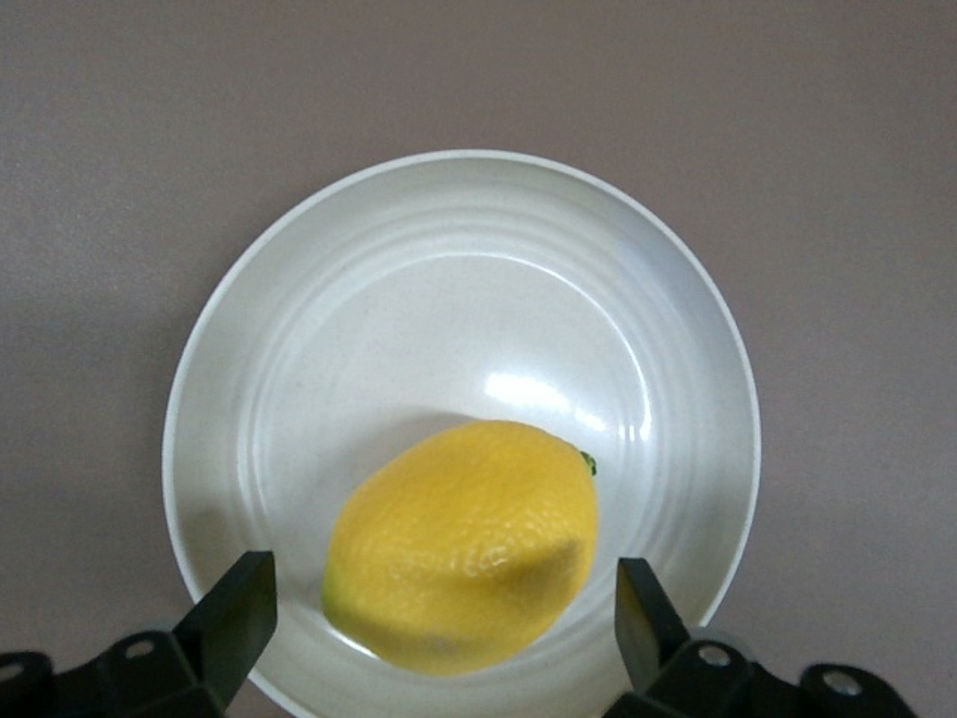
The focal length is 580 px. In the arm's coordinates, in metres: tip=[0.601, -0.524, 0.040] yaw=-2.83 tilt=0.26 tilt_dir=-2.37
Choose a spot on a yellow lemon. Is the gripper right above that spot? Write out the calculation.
Yellow lemon: at (464, 546)
Going straight down, the gripper lands at: (446, 584)
Error right in the image ≈ 0.001 m
Error up in the image ≈ 0.016 m
Image right, in the arm's axes = (cos(yaw), sin(yaw)) = (cos(-2.83), sin(-2.83)) = (-0.952, -0.307)
Image up, in the arm's axes = (-sin(yaw), cos(yaw)) = (0.307, -0.952)
Move = error right × image right + error up × image up = 0.001 × (-0.952, -0.307) + 0.016 × (0.307, -0.952) = (0.004, -0.016) m
Goal = tip + move = (0.601, -0.524) + (0.004, -0.016) = (0.605, -0.540) m
Distance to move = √(0.004² + (-0.016)²) = 0.016 m
Lined up (within 0.02 m)? 0.016 < 0.02, so yes
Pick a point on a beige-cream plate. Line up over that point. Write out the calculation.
Beige-cream plate: at (449, 269)
Going straight down, the gripper lands at: (446, 584)
Error right in the image ≈ 0.009 m
Error up in the image ≈ 0.097 m
Image right, in the arm's axes = (cos(yaw), sin(yaw)) = (cos(-2.83), sin(-2.83)) = (-0.952, -0.307)
Image up, in the arm's axes = (-sin(yaw), cos(yaw)) = (0.307, -0.952)
Move = error right × image right + error up × image up = 0.009 × (-0.952, -0.307) + 0.097 × (0.307, -0.952) = (0.021, -0.095) m
Goal = tip + move = (0.601, -0.524) + (0.021, -0.095) = (0.622, -0.619) m
Distance to move = √(0.021² + (-0.095)²) = 0.097 m
Lined up before the move (within 0.02 m)? 0.097 ≥ 0.02, so no
